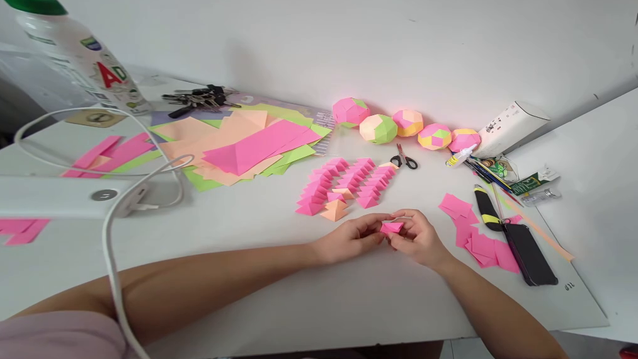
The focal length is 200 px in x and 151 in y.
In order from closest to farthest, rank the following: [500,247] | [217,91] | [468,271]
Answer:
[468,271], [500,247], [217,91]

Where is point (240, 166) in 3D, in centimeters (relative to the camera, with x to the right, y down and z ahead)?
(-13.3, -3.2, 43.4)

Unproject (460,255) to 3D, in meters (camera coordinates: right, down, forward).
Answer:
(0.253, 0.190, 0.319)

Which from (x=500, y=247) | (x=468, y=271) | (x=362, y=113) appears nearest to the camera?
(x=468, y=271)

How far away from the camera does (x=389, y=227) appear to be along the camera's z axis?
307 millimetres

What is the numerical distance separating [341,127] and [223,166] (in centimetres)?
27.6

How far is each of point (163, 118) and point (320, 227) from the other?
408 millimetres

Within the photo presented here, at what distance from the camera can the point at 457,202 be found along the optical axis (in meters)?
0.397

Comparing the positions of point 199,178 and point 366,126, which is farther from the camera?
point 366,126

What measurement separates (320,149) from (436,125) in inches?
12.46

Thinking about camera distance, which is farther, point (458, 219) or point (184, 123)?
point (184, 123)

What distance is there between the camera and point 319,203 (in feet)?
1.245

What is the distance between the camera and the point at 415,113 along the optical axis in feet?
1.492

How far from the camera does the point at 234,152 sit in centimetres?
45.2

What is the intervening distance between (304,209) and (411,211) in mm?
181

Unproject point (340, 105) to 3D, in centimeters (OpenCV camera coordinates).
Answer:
(5.0, -24.0, 49.3)

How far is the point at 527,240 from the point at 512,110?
412mm

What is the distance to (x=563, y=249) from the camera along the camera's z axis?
0.324 metres

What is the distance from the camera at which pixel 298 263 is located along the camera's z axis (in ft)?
0.936

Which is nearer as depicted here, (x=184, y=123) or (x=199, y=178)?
(x=199, y=178)

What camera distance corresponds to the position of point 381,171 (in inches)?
16.82

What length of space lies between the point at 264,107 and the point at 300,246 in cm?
45.2

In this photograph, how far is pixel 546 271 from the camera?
287mm
